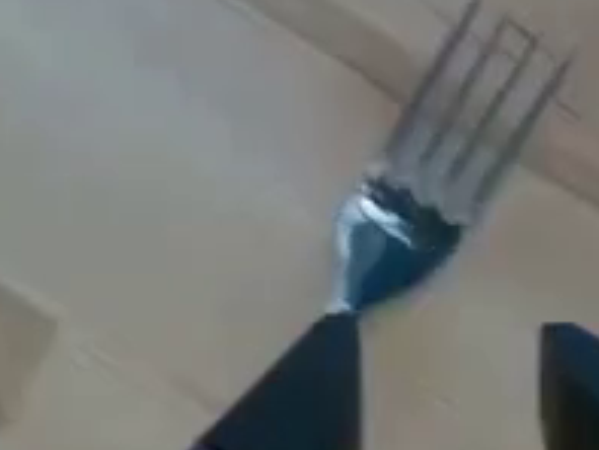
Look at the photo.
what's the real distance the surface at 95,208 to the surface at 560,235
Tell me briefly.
Straight-line distance, the surface at 95,208 to the surface at 560,235: 10.0 cm.
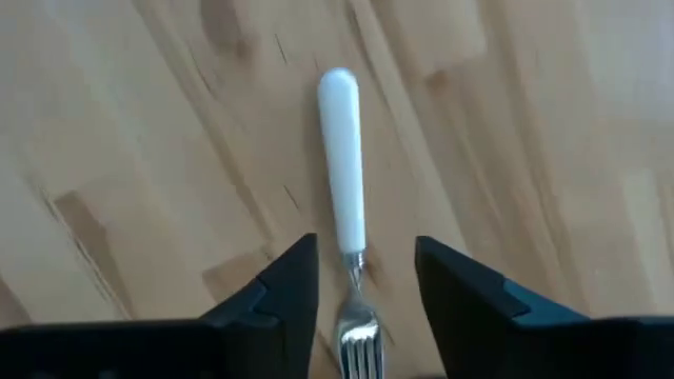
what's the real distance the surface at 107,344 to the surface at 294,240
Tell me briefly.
Straight-line distance, the surface at 107,344 to the surface at 294,240: 14.1 cm.
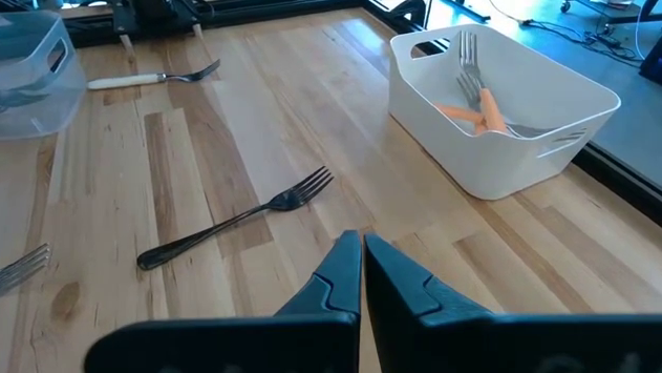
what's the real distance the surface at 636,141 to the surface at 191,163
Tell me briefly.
Straight-line distance, the surface at 636,141 to the surface at 191,163: 226.2 cm.
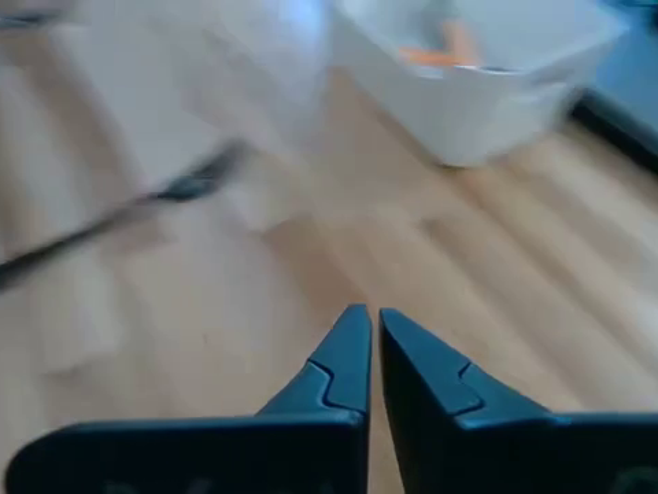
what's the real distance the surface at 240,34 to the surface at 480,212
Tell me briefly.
Straight-line distance, the surface at 240,34 to the surface at 480,212: 27.6 cm.
